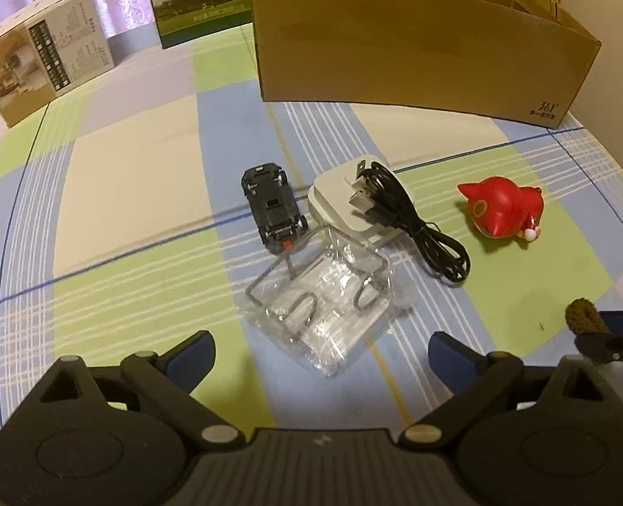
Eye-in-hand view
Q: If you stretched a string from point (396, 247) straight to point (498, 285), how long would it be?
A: 8.0 cm
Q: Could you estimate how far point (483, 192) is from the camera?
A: 21.8 cm
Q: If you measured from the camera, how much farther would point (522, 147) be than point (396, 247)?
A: 5.7 cm
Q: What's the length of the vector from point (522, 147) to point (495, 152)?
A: 4.0 cm
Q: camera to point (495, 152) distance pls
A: 28.6 cm
